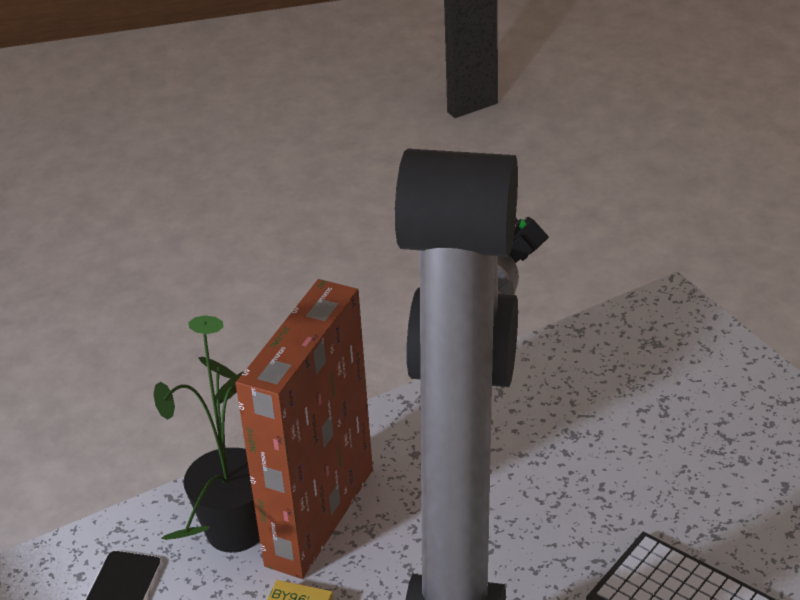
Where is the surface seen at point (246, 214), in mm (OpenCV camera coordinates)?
(-390, -217, 3644)

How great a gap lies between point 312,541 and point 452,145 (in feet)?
7.273

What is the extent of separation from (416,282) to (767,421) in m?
1.527

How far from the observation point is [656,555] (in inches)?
69.05

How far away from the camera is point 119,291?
3.417m

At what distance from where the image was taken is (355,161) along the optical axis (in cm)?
381.5

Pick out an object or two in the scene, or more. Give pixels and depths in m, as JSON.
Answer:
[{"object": "box", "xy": [307, 426], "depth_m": 1.674}]

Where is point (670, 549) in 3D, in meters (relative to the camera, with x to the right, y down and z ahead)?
(0.332, 0.306, 1.761)

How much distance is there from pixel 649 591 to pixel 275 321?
1721mm

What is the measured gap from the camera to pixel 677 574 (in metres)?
1.729

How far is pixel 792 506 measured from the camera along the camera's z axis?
1829mm

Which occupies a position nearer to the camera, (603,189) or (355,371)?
(355,371)

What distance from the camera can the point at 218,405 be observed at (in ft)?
5.673

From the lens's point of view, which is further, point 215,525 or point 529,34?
point 529,34

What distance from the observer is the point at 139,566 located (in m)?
1.788

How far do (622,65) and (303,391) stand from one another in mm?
2734

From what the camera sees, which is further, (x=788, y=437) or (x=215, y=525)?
(x=788, y=437)

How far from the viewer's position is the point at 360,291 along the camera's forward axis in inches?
132.91
